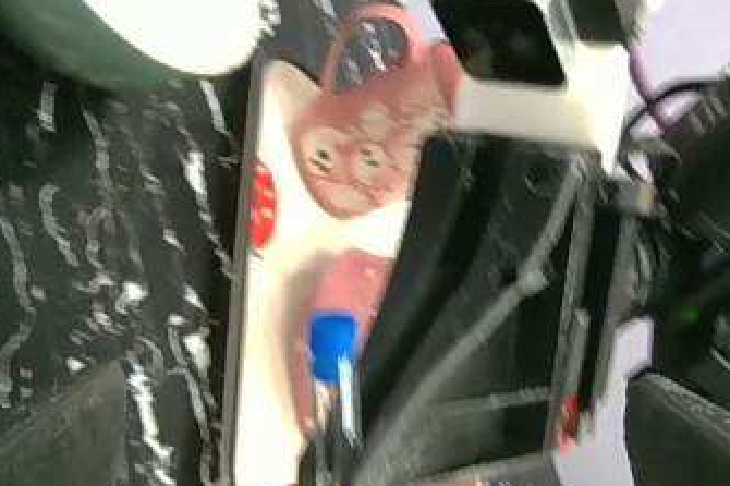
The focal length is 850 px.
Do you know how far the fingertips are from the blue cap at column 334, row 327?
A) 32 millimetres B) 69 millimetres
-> B
